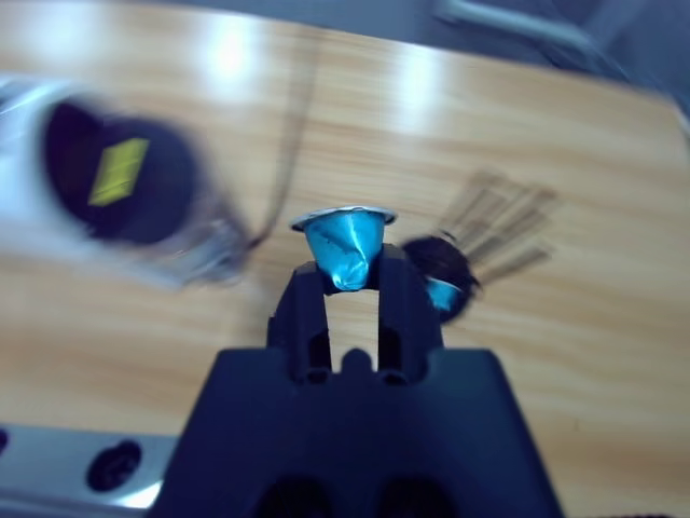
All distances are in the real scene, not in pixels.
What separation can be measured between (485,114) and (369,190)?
0.213 m

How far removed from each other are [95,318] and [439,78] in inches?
21.48

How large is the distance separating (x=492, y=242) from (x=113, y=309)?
461mm

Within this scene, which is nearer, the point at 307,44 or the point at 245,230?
the point at 245,230

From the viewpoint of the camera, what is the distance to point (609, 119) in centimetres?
47.9

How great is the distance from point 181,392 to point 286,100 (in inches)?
15.31

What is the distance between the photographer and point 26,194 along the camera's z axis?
0.564 feet

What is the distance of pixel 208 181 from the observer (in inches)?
8.99

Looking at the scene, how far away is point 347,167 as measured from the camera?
16.70 inches

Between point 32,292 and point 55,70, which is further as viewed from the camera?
point 55,70

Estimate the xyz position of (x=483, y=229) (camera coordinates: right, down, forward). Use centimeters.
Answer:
(17.1, -5.9, 42.2)

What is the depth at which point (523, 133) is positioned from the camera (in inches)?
18.12

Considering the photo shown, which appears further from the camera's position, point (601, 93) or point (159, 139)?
point (601, 93)

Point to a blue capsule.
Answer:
(345, 244)

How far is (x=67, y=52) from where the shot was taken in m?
0.435

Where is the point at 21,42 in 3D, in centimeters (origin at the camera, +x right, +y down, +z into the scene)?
(-49.0, -34.1, 43.4)

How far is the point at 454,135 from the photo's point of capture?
1.476 ft

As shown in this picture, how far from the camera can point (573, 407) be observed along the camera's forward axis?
0.376 metres
